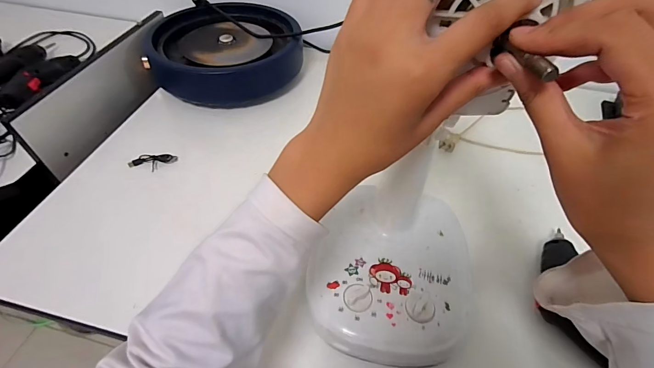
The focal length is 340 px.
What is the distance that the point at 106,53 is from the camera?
2.043 feet

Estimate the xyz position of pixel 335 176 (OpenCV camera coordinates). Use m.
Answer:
(0.005, -0.004, 0.200)

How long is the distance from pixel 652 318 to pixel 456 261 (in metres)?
0.223

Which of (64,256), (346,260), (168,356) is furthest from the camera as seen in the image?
(64,256)

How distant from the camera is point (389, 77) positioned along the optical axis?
6.53 inches

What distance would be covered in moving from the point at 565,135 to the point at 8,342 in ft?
4.726

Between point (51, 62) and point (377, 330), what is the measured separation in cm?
78.6

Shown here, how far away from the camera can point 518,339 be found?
0.392 meters

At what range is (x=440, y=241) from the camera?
0.413 metres

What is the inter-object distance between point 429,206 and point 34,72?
0.769m

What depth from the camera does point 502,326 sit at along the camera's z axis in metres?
0.403

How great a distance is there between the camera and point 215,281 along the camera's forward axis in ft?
0.673

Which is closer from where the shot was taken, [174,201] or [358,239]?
[358,239]

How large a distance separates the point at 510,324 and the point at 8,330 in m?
1.352

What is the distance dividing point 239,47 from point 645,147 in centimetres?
65.7

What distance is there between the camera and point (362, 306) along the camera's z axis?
356 millimetres

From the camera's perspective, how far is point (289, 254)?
212 millimetres

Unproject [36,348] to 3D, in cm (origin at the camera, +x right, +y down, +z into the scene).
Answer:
(-91.2, 51.6, 106.3)

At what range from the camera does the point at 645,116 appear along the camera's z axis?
0.429 feet

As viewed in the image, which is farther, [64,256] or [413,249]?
[64,256]

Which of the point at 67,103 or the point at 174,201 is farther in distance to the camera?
the point at 67,103

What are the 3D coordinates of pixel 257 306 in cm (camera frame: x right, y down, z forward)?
(-4.5, 7.9, 21.9)

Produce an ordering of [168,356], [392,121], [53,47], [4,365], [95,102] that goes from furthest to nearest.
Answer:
[4,365]
[53,47]
[95,102]
[168,356]
[392,121]
